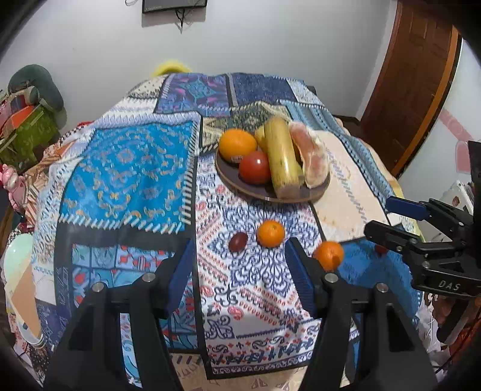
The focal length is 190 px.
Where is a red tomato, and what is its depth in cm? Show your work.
Pixel: (254, 170)
Endpoints: (251, 152), (256, 184)
Size in the image = √((256 - 251)² + (184 - 152)²) = 32 px
True size ≈ 4.6 cm
Depth = focal length × true size / size in the image = 190 × 4.6 / 32 = 27.3 cm
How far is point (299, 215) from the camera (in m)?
0.251
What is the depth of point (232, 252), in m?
0.209
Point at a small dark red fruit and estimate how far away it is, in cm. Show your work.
Pixel: (237, 243)
Endpoints: (231, 252), (244, 232)
Size in the image = √((244 - 231)² + (252 - 232)²) = 24 px
True size ≈ 2.8 cm
Depth = focal length × true size / size in the image = 190 × 2.8 / 24 = 22.2 cm
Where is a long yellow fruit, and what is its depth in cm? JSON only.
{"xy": [284, 175], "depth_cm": 21.5}
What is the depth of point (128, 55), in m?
0.779
